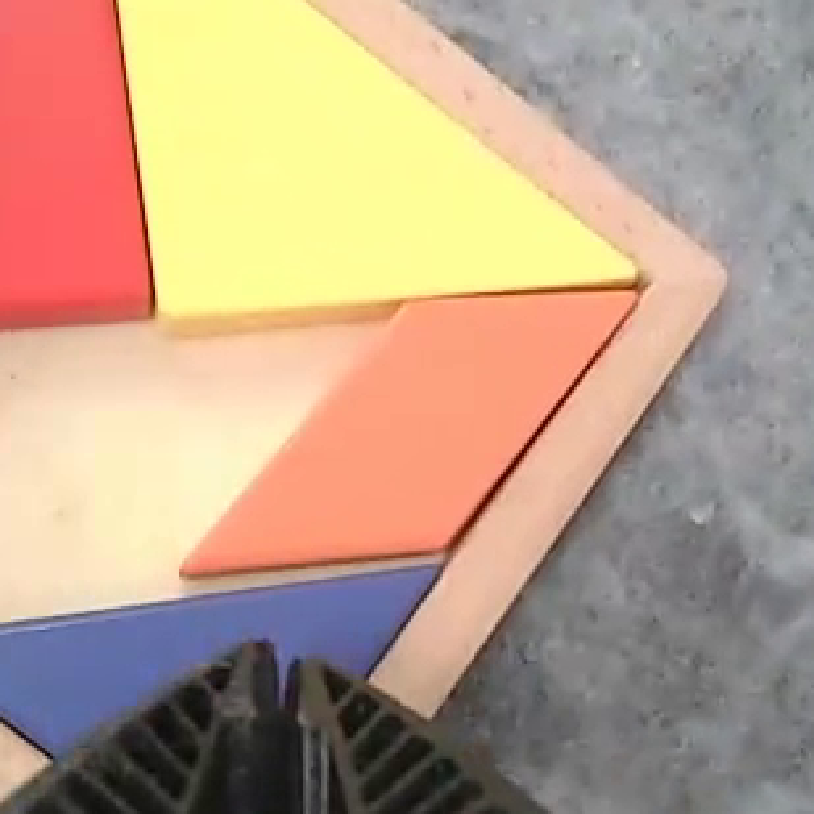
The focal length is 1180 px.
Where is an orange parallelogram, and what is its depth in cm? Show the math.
Pixel: (428, 422)
Edge pixels: (342, 377), (485, 498)
Size in pixels = √((485 - 342)² + (498 - 377)²) = 187 px
Actual size ≈ 2.5 cm
Depth = focal length × actual size / size in pixels = 1180 × 2.5 / 187 = 15.8 cm
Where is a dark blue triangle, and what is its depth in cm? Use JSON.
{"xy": [125, 651], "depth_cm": 15.0}
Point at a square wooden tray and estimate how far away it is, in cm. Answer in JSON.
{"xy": [665, 298], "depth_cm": 17.3}
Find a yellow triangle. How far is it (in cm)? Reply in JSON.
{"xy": [293, 130], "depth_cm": 16.4}
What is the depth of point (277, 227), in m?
0.161
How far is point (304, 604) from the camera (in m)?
0.155
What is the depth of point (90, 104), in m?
0.158
